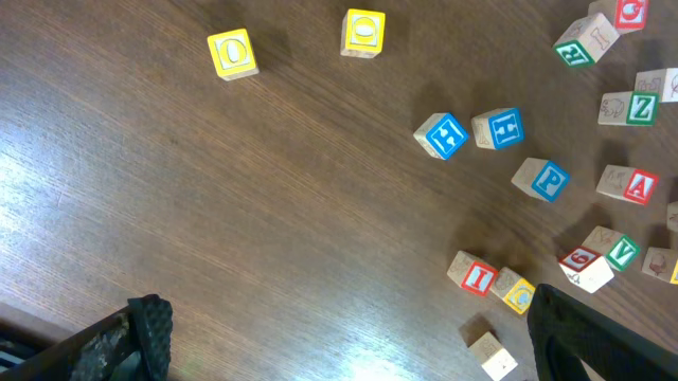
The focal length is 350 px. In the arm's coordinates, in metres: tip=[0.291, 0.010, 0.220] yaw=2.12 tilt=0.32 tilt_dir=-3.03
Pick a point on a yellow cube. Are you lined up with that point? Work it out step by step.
Yellow cube: at (363, 21)
Spot straight below the gripper: (304, 185)
Offset right in the image ≈ 0.047 m
Offset up in the image ≈ 0.136 m
Image right, in the arm's axes = (cos(yaw), sin(yaw)) = (cos(2.12), sin(2.12)) = (-0.522, 0.853)
Image up, in the arm's axes = (-sin(yaw), cos(yaw)) = (-0.853, -0.522)
Move = offset right · image right + offset up · image up = 0.047 · (-0.522, 0.853) + 0.136 · (-0.853, -0.522) = (-0.141, -0.031) m
Target = tip + move = (0.291, 0.010) + (-0.141, -0.031) = (0.150, -0.021) m
Length of the move = √((-0.141)² + (-0.031)²) = 0.144 m
Lined up (within 0.02 m)? 0.144 ≥ 0.02, so no
